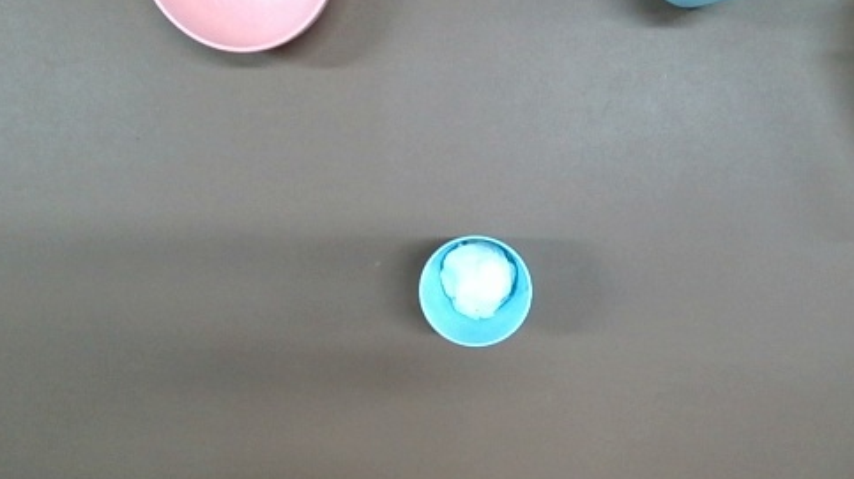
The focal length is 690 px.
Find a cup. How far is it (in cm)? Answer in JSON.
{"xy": [446, 297], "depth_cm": 53.4}
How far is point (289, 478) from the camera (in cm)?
58.2
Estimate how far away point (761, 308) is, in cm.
54.7
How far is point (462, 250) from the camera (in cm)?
52.9
